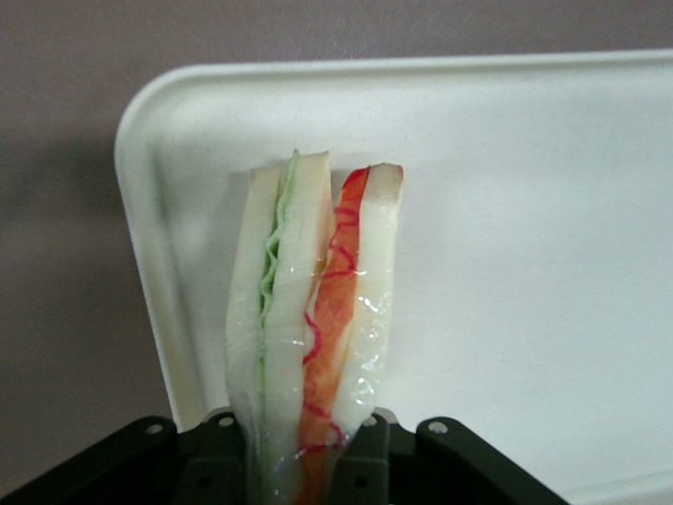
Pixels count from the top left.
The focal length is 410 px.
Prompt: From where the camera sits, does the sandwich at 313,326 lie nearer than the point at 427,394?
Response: yes

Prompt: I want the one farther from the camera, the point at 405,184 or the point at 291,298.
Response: point at 405,184

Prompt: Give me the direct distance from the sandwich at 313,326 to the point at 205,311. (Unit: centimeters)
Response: 8.6

